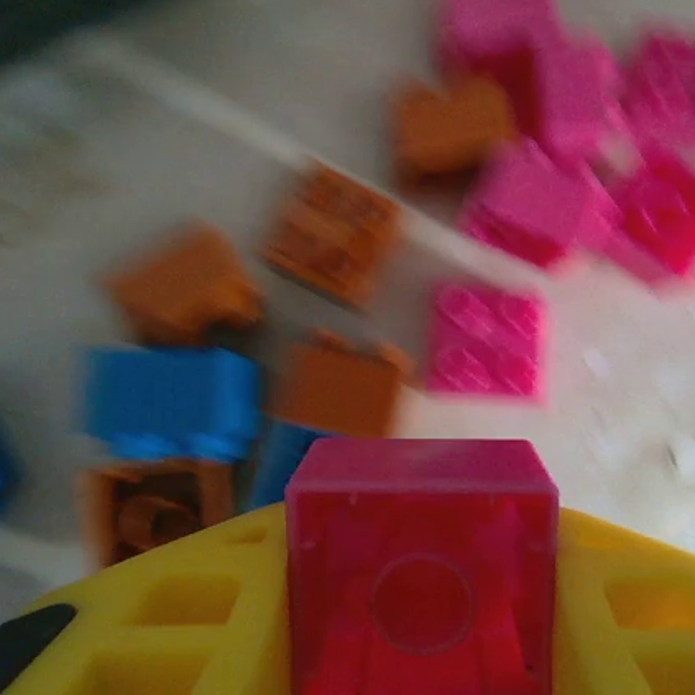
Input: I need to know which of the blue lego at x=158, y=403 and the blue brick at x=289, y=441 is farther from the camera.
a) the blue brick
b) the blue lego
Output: a
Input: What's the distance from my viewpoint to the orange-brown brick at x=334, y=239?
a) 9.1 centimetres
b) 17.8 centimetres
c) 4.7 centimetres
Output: b
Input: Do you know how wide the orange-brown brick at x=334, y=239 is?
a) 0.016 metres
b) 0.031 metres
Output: b
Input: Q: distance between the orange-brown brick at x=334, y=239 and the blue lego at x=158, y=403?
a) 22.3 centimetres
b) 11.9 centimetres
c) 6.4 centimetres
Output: c
